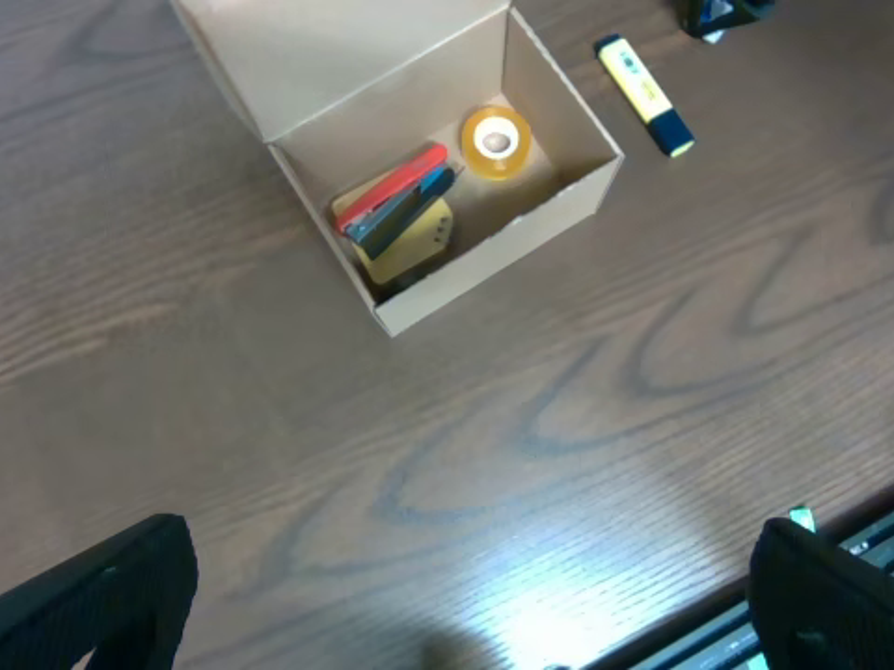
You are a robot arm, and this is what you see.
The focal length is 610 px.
In the picture, would the yellow highlighter at x=671, y=133 be moved right or left to get to the lid at x=302, y=49?
Left
For a robot that picked up the lid at x=302, y=49, which way would it carry it to reach the yellow tape roll at x=496, y=136, left or right in the frame?
Right
Is the yellow tape roll at x=496, y=136 less than 3 centimetres wide?
No
